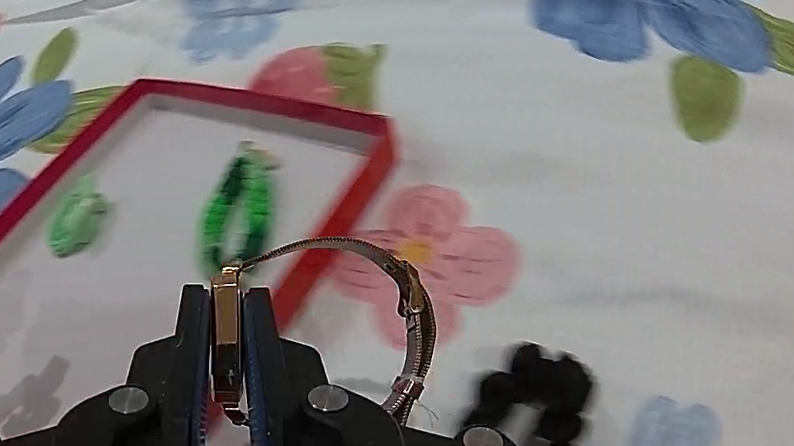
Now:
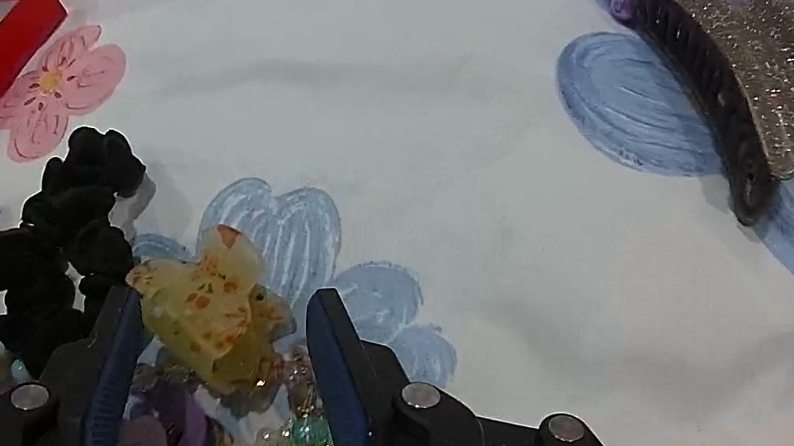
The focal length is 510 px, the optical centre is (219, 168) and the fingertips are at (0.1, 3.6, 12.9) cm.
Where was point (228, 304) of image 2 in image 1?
out of view
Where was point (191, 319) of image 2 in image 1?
out of view
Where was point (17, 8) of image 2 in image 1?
[373, 157]
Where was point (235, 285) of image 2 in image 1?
out of view
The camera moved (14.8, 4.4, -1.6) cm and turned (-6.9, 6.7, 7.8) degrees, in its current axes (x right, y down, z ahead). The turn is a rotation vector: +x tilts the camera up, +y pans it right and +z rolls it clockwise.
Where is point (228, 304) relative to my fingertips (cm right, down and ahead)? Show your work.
Match in image 1: out of view, so can't triangulate
Depth by eye ≈ 11.8 cm
Right of the camera = (x - centre x) · depth / focal length = (228 - 219) · 11.8 / 510 = 0.2 cm
Down from the camera = (y - centre y) · depth / focal length = (304 - 168) · 11.8 / 510 = 3.1 cm
Offset = (right, down, depth) - fingertips = (0.2, 3.1, 11.8) - (0.1, 3.6, 12.9) = (0.1, -0.5, -1.1) cm
Is that point where the fingertips would close? yes
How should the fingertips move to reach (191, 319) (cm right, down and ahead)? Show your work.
Match in image 1: out of view, so can't triangulate
Depth by eye ≈ 11.6 cm
Right of the camera = (x - centre x) · depth / focal length = (191 - 219) · 11.6 / 510 = -0.6 cm
Down from the camera = (y - centre y) · depth / focal length = (319 - 168) · 11.6 / 510 = 3.4 cm
Offset = (right, down, depth) - fingertips = (-0.6, 3.4, 11.6) - (0.1, 3.6, 12.9) = (-0.7, -0.2, -1.3) cm
Is that point where the fingertips would close? yes
